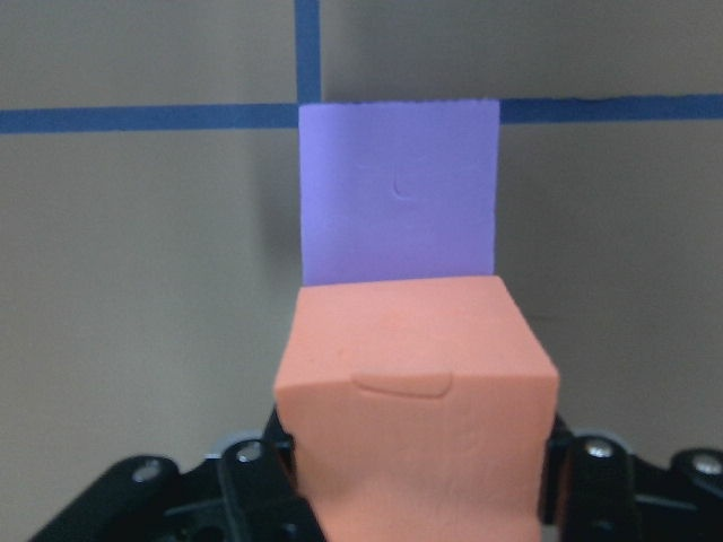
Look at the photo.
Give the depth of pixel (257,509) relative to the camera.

~83 millimeters

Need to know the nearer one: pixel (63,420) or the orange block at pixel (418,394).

the orange block at pixel (418,394)

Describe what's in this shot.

A black gripper holds a salmon-orange block next to a purple block on a grey surface marked with blue lines.

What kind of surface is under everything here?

A plain, flat greyish surface with strips of tape or painted lines on it.

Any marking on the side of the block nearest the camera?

Yes, there's a shallow curved line near its top edge, like a tab or flap outline.

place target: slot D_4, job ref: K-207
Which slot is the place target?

D_4

